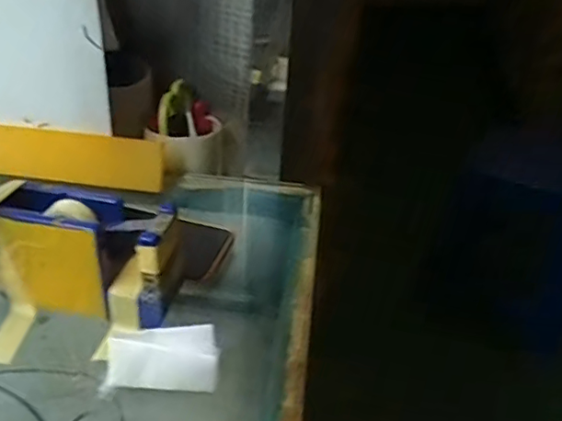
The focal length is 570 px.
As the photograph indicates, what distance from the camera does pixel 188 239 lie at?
18.56 inches

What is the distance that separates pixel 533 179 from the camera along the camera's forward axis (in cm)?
134.1

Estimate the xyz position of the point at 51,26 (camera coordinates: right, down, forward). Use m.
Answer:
(-0.205, -0.166, 0.502)

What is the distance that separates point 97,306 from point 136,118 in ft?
0.977

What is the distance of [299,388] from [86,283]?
0.160m

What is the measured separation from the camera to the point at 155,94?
2.160 feet

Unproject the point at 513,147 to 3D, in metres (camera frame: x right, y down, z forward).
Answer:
(0.506, -0.137, 1.300)

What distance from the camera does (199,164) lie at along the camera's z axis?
596 millimetres

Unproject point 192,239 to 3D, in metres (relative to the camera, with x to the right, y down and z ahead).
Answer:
(-0.074, 0.024, 0.476)

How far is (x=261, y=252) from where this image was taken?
64.0 cm

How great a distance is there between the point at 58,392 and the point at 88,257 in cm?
24.7

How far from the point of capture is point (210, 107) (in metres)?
0.647

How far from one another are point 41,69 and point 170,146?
143mm

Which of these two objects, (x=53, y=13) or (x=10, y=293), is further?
(x=53, y=13)

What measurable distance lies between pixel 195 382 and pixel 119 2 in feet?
1.500

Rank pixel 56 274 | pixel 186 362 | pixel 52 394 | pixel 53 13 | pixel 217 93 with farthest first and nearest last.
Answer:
pixel 217 93, pixel 52 394, pixel 53 13, pixel 56 274, pixel 186 362

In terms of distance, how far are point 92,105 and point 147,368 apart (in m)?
0.304

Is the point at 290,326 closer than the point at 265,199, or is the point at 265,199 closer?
the point at 290,326

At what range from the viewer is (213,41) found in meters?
0.604

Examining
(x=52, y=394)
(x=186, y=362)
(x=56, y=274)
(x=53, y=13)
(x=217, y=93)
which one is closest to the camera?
(x=186, y=362)

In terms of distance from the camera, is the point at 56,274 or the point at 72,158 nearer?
the point at 56,274

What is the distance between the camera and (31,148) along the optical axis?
1.893 feet

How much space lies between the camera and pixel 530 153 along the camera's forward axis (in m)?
1.310
